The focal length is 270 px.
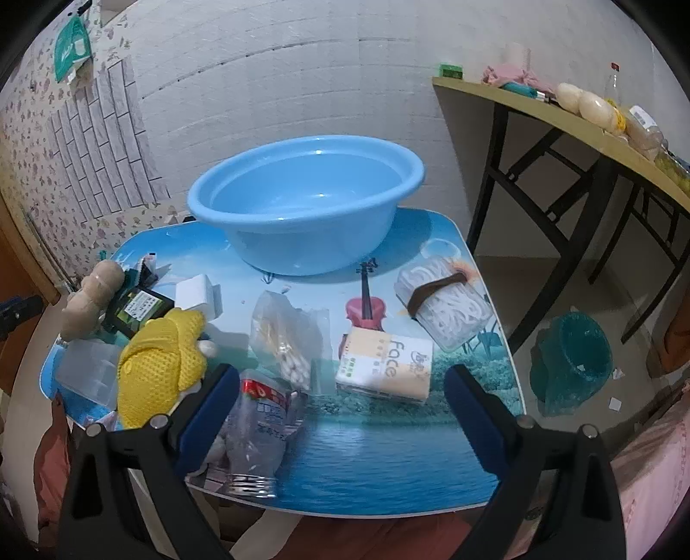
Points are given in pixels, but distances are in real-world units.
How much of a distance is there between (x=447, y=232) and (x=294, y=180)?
0.227 meters

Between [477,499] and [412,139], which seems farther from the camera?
[412,139]

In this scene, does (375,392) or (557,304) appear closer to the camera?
(375,392)

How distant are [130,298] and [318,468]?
264 millimetres

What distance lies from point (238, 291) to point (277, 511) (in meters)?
0.210

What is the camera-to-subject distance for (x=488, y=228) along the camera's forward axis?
2.882 feet

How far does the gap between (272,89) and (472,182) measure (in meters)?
0.675

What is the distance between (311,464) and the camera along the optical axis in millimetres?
144

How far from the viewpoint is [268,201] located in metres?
0.352

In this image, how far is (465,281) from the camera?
21.3cm

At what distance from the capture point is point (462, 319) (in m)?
0.195

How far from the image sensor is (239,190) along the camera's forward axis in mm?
315

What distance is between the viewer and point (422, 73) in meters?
0.508

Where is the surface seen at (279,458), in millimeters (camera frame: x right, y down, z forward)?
(-39, 104, 136)

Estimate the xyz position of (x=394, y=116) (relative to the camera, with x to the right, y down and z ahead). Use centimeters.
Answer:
(14.6, -48.5, 61.3)

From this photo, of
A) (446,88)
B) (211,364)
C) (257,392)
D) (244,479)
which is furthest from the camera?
(446,88)

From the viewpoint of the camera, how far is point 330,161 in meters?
0.350

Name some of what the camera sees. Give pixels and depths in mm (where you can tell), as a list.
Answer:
- empty blue basin (311, 202): 366 mm
- tissue pack (383, 366): 170 mm
- teal bin (573, 366)
- brown band (432, 288)
